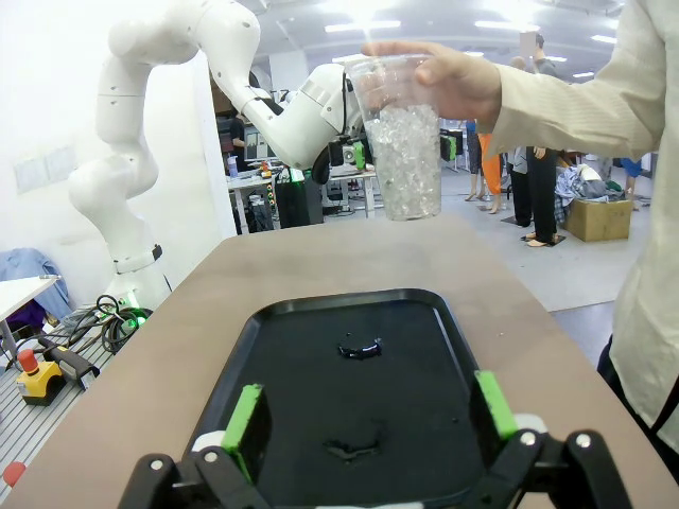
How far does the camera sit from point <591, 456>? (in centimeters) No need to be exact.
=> ~8 centimeters
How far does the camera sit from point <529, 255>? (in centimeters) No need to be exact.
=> ~276 centimeters
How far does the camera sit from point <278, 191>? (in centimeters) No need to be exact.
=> ~279 centimeters
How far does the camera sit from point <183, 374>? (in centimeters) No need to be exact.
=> ~41 centimeters
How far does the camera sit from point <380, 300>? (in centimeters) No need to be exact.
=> ~51 centimeters
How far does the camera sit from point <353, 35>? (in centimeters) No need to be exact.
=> ~461 centimeters
